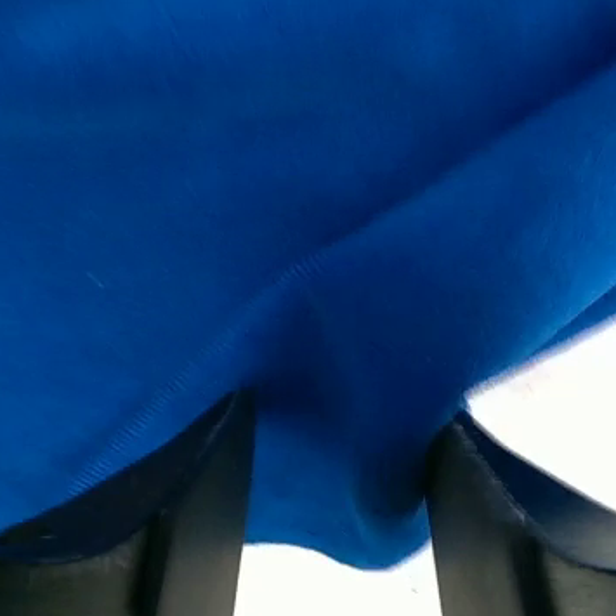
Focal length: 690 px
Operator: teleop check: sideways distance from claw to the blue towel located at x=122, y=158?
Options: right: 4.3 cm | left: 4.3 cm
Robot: left: 4.3 cm
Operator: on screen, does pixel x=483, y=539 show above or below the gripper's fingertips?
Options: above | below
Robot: below
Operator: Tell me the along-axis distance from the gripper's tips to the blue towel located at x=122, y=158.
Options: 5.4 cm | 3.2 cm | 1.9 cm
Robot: 3.2 cm
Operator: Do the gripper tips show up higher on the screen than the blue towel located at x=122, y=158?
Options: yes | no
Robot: no
